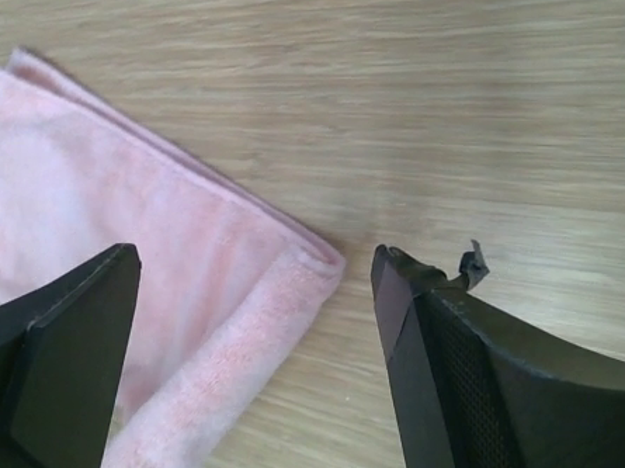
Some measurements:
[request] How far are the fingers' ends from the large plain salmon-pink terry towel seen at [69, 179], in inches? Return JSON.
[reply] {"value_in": 11.7}
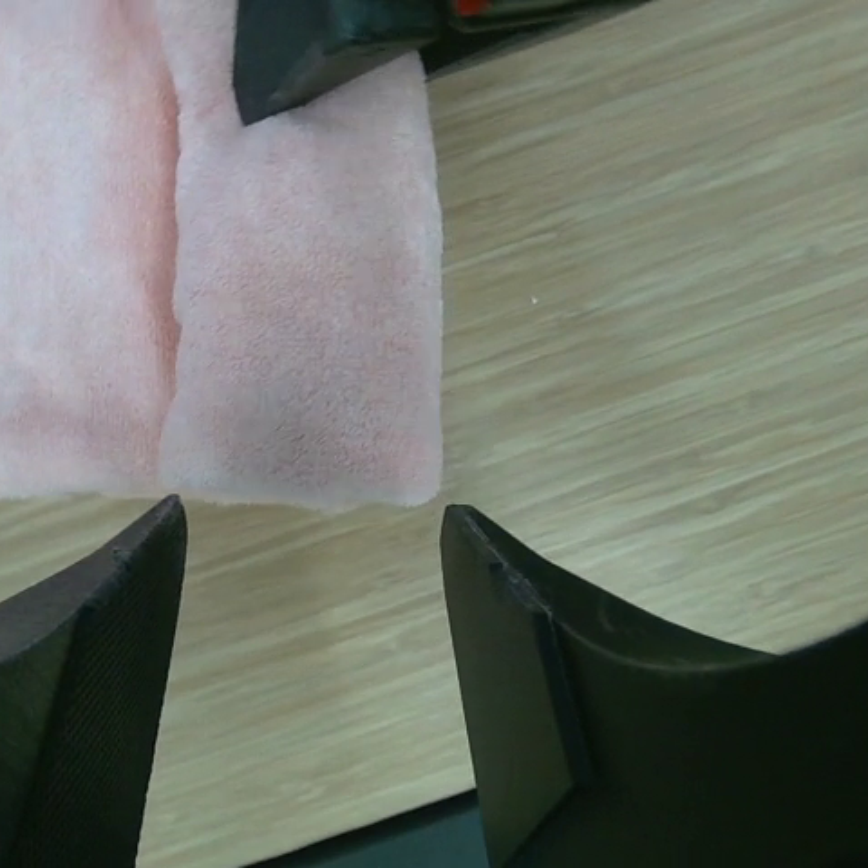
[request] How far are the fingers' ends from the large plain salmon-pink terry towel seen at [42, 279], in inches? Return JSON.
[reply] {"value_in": 5.0}
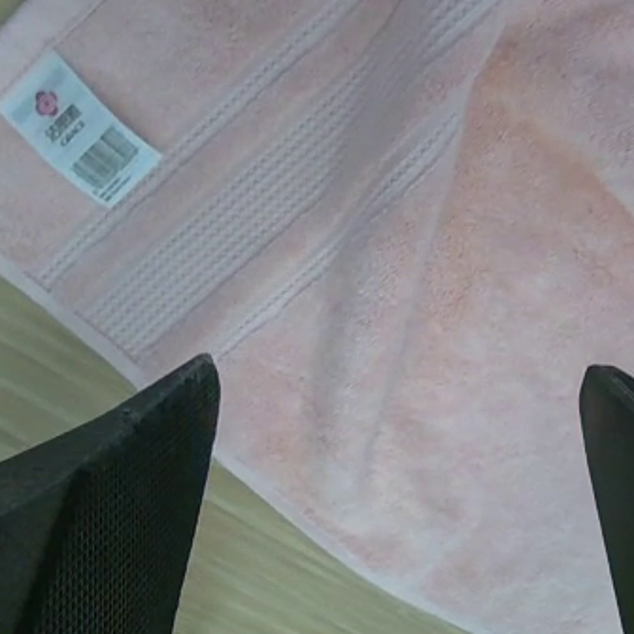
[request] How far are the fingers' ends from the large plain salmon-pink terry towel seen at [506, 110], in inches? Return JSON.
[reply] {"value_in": 6.1}
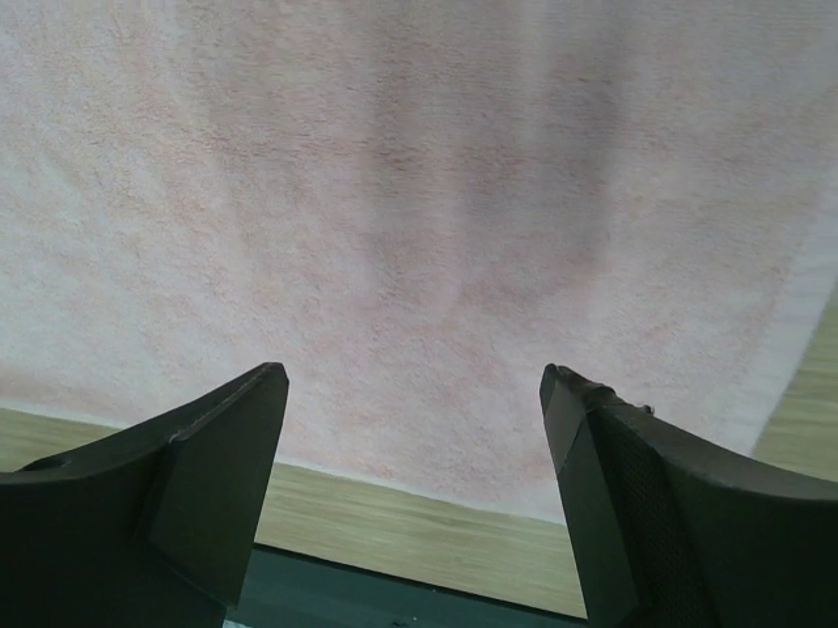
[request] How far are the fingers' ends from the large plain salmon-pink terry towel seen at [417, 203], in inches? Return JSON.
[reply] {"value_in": 2.9}
